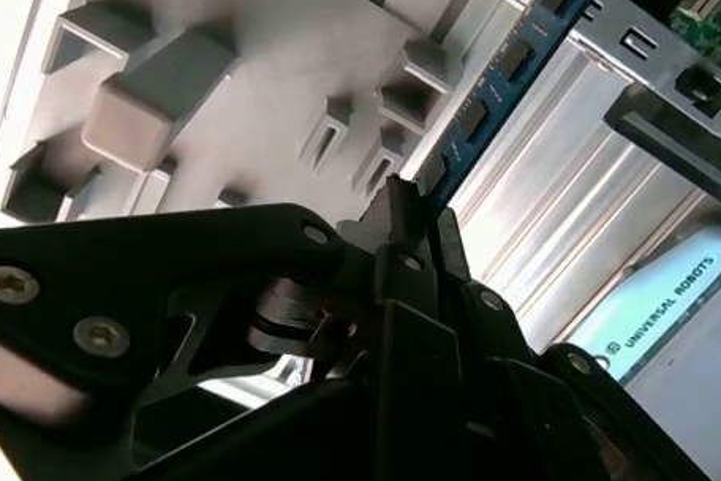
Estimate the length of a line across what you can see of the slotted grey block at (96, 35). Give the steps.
Actual span ≈ 5.1 cm
Edge pixels: (51, 40), (152, 31)
Apparent span = sqrt((152 - 51)^2 + (40 - 31)^2) = 101 px
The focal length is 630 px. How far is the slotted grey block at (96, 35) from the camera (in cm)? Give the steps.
Distance from the camera = focal length * actual span / apparent span = 630 * 5.1 / 101 = 31.8 cm
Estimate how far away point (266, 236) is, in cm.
10.9
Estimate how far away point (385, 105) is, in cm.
33.1
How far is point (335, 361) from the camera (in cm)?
11.6
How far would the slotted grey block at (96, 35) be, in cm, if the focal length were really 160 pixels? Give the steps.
Distance from the camera = focal length * actual span / apparent span = 160 * 5.1 / 101 = 8.1 cm
